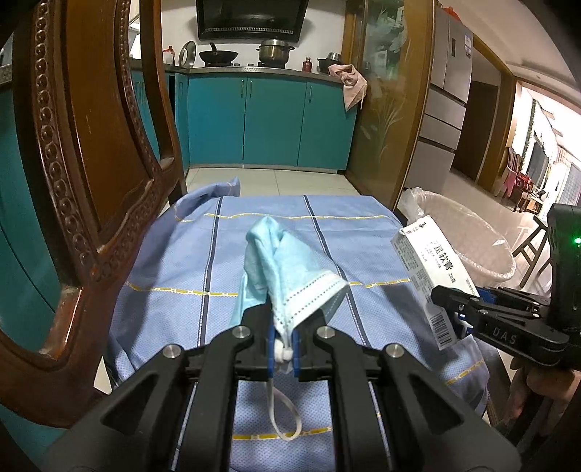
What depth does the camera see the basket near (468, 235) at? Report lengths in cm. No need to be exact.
41 cm.
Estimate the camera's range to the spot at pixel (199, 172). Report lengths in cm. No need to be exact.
158 cm.
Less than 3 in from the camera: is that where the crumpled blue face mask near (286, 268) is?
No.
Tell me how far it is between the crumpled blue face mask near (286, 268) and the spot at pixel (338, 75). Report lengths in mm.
1780 mm.
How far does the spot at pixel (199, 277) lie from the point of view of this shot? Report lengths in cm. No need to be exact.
26 cm.
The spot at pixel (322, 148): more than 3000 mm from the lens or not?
No.
